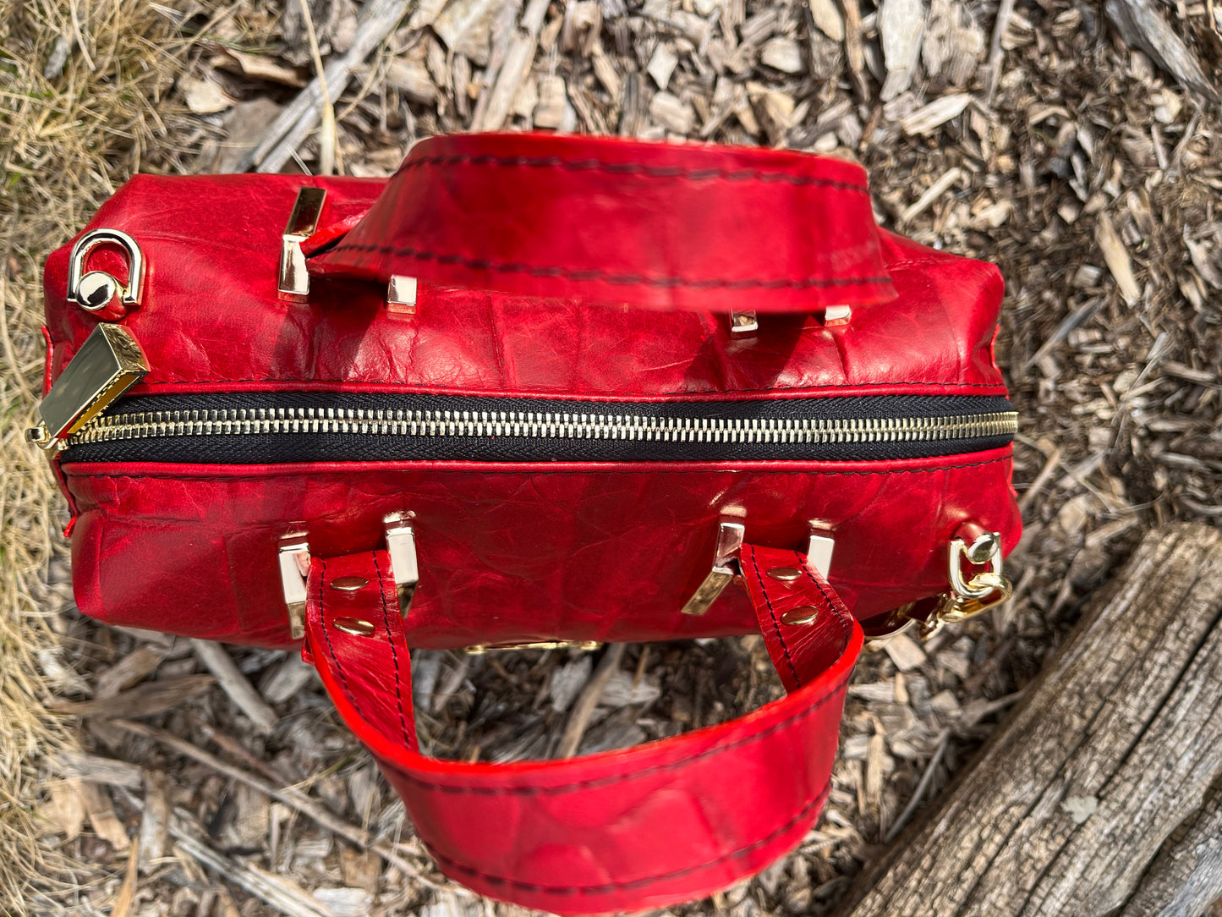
Q: Can you tell how far the red leather handle @ (623, 222) is from the camera in centimetres? Number only.
A: 23.7
Q: Let me know the depth of the gold buckle hardware @ (88, 386). Report lengths in centimetres. Number only.
A: 28.6
Q: From the camera, how far is the black zipper tape in centimetres? Number only.
A: 30.8
Q: i need the depth for the gold metal zipper teeth
Report lengths in centimetres. Number only.
A: 30.8
Q: What's the straight distance from the spot at pixel (354, 374) over to the spot at pixel (538, 23) in centimetres? Number only.
A: 20.9
Q: Between the spot at pixel (784, 492) and the spot at pixel (538, 23), how much farther out is the latter in centimetres? Number only.
A: 10.5
Q: What is the depth value of the spot at pixel (524, 531) in centimetres? Number only.
A: 32.4
Q: Distance of the spot at pixel (354, 374) from the lens in centimetres? Number only.
A: 30.1
